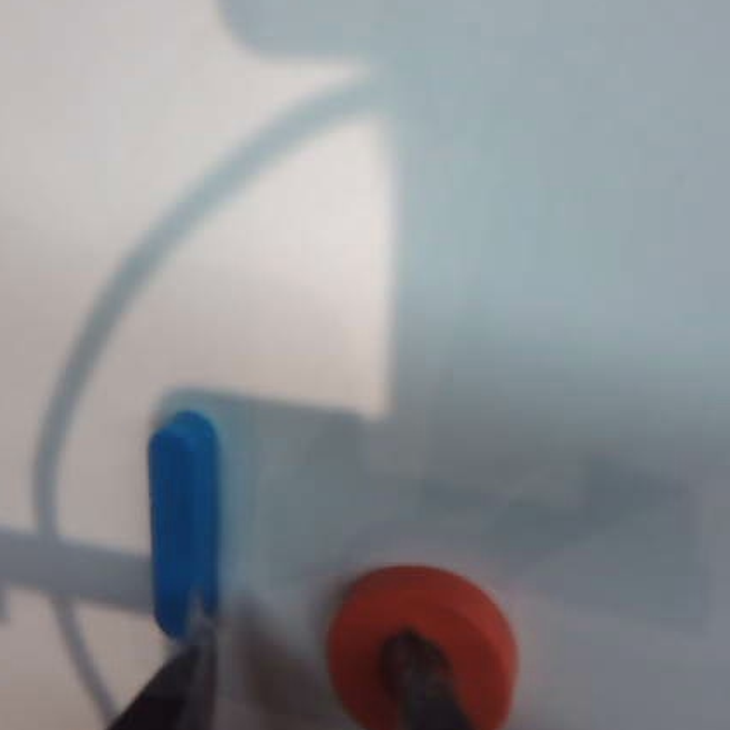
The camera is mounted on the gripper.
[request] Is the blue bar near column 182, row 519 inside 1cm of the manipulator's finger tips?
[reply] no
